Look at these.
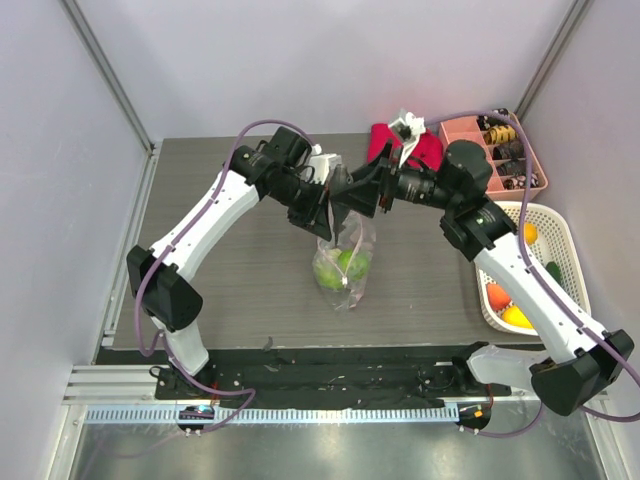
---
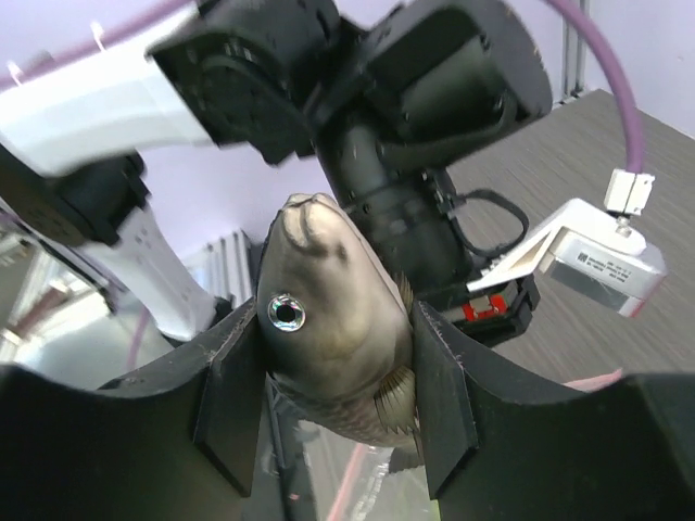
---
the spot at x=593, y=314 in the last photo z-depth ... 521 mm
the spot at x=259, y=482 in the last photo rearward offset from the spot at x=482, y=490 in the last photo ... 450 mm
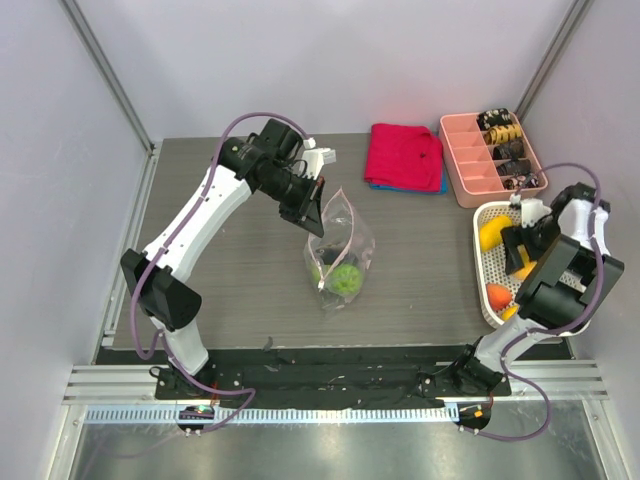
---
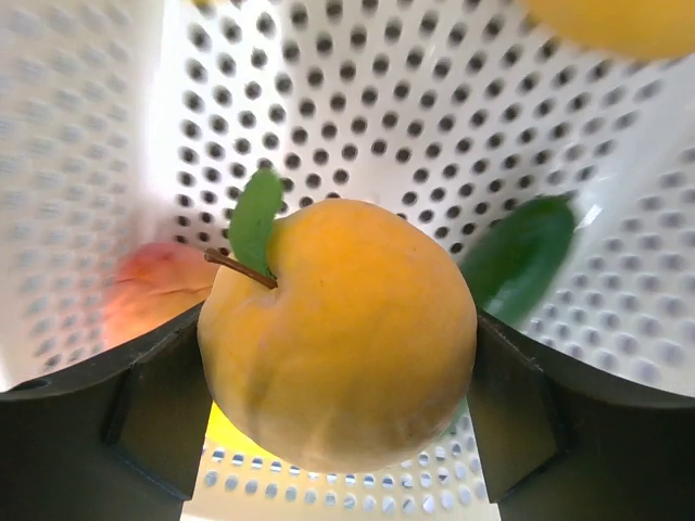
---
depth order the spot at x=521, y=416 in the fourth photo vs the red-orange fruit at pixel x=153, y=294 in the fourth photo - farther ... the red-orange fruit at pixel x=153, y=294 in the fourth photo
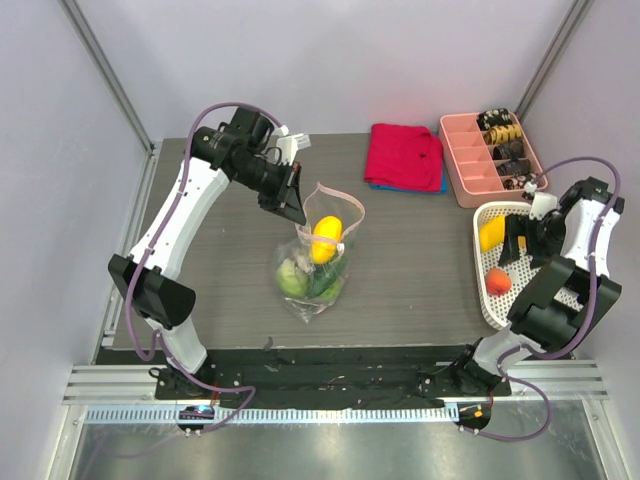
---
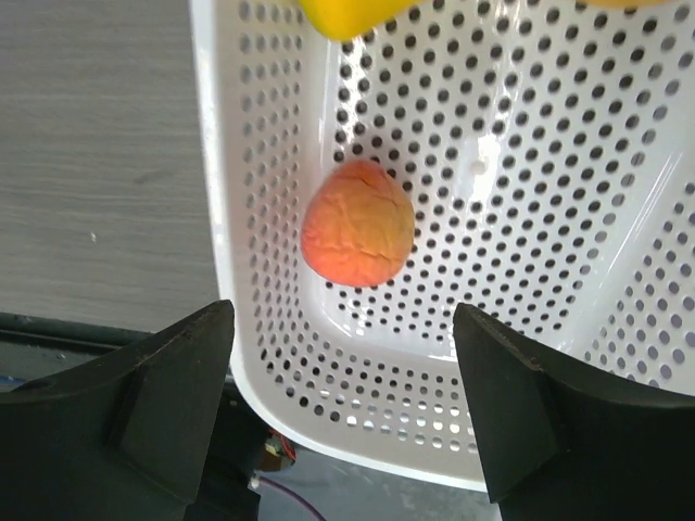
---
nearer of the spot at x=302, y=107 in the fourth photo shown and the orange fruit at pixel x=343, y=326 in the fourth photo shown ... the orange fruit at pixel x=343, y=326 in the fourth photo shown
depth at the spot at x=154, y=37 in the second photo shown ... 207 mm
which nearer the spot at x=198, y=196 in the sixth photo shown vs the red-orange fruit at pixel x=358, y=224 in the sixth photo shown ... the red-orange fruit at pixel x=358, y=224 in the sixth photo shown
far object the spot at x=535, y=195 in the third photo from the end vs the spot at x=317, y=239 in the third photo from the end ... the spot at x=535, y=195 in the third photo from the end
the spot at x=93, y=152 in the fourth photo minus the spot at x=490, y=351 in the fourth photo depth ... 37 mm
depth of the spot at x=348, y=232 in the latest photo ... 214 mm
